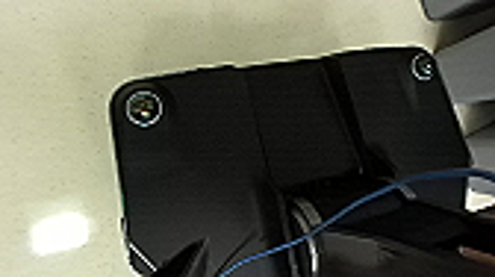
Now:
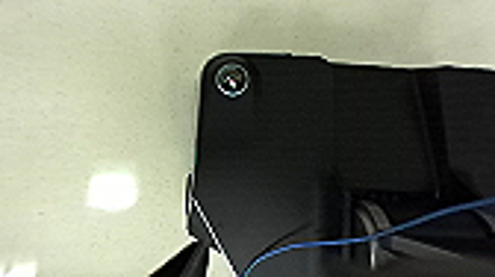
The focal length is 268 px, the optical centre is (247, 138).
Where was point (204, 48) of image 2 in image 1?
[116, 70]
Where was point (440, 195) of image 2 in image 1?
[363, 171]
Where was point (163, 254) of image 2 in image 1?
out of view
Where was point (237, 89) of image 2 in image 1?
[151, 118]
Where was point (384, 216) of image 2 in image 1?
[315, 211]
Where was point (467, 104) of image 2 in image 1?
[368, 84]
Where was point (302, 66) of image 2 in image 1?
[213, 79]
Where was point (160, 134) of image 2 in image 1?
[88, 172]
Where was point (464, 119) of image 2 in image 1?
[368, 98]
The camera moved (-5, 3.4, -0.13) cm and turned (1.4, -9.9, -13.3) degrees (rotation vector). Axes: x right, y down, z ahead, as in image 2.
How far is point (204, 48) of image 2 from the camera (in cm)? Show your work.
Match in image 1: (116, 70)
Lens distortion: small
With the camera's turn undone = (116, 70) rotated by (-1.4, 9.9, 13.3) degrees = (186, 59)
Parallax in x = 186 - 204 = -18 px
Pixels from centre = 186 - 247 = -61 px
Depth = (focal length × move right - pixels from centre × move ahead) / parallax = (268 × (-5) - (-61) × (-0.13)) / (-18) = (-1340 - 7.93) / (-18) = -1347.93 / (-18) = 74.9 cm
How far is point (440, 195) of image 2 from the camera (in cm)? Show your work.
Match in image 1: (363, 171)
Lens distortion: small
With the camera's turn undone = (363, 171) rotated by (-1.4, 9.9, 13.3) degrees = (410, 215)
Parallax in x = 410 - 440 = -30 px
Pixels from centre = 410 - 247 = 163 px
Depth = (focal length × move right - pixels from centre × move ahead) / parallax = (268 × (-5) - 163 × (-0.13)) / (-30) = (-1340 - (-21.19)) / (-30) = -1318.81 / (-30) = 44.0 cm
